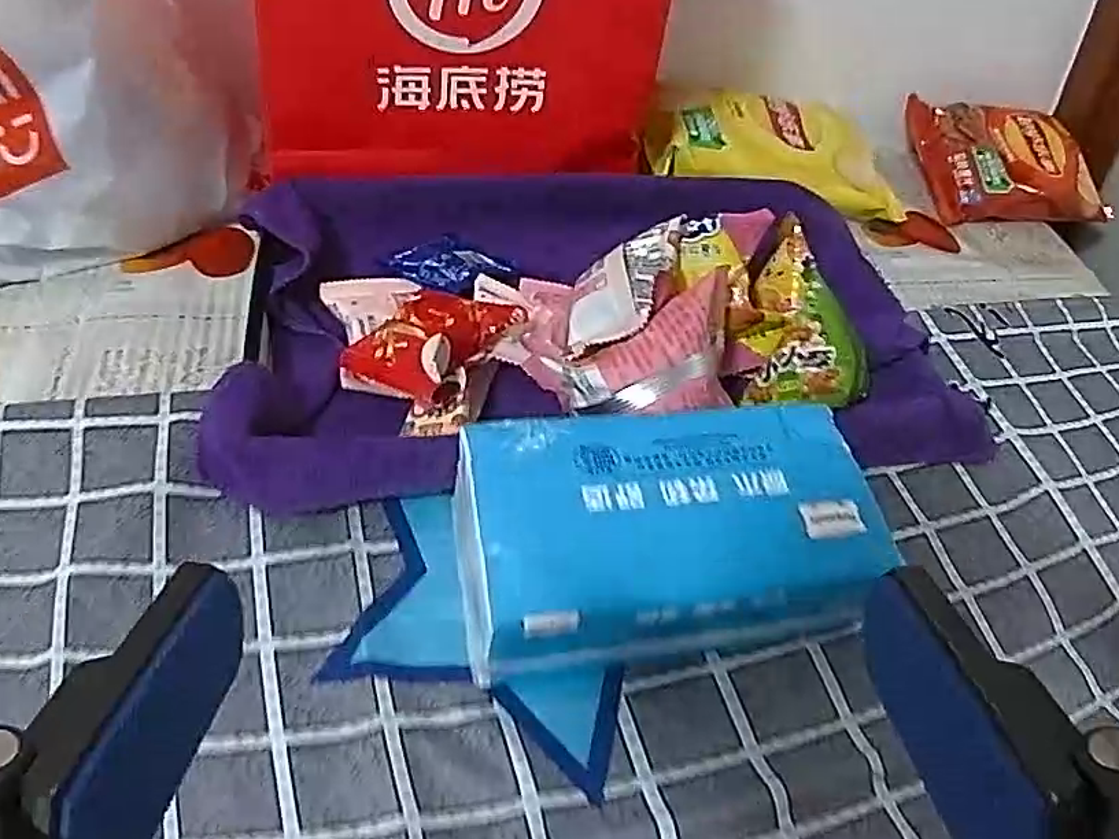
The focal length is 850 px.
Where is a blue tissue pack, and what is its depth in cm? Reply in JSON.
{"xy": [602, 532], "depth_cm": 28.0}
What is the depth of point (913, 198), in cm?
61.2
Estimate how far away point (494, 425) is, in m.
0.312
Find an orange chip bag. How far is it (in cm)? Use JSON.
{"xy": [990, 161], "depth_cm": 59.3}
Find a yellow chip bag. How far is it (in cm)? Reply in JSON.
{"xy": [731, 130], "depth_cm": 54.3}
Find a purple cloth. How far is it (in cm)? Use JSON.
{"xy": [290, 440], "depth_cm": 31.8}
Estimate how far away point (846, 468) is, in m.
0.314
